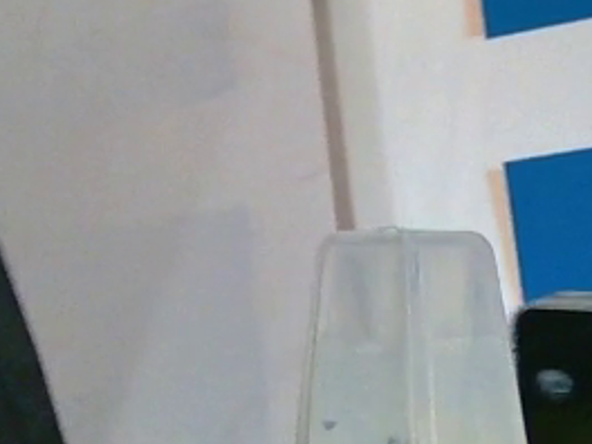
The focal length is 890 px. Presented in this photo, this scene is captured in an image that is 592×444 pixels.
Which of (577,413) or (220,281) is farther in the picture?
(220,281)

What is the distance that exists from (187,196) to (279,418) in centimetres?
16.2

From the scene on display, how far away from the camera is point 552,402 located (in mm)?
216

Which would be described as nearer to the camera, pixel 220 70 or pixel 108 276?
pixel 108 276

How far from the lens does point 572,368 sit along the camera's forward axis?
0.213 metres

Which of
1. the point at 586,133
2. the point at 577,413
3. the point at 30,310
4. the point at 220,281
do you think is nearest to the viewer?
the point at 577,413

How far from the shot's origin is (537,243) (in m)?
0.736

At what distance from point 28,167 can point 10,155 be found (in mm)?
11

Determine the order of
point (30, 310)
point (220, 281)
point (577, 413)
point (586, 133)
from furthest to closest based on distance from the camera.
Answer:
point (586, 133), point (220, 281), point (30, 310), point (577, 413)

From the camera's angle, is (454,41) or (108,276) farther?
(454,41)

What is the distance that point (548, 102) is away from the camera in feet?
2.418

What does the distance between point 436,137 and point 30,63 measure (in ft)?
1.456

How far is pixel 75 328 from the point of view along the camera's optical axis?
40.7 centimetres

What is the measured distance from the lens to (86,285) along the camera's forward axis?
0.419 metres

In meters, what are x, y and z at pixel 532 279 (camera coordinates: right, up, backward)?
(0.201, -0.049, -0.737)

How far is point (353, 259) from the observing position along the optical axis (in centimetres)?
8.1

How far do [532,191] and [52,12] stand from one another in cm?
45.4

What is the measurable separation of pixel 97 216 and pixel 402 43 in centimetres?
43.6

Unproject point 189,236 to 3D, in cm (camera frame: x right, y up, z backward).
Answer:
(-5.9, -0.8, -50.8)

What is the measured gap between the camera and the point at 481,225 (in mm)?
757

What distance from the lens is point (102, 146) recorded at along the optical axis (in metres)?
0.445

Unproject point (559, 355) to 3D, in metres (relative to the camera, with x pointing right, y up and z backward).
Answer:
(0.065, -0.033, -0.215)
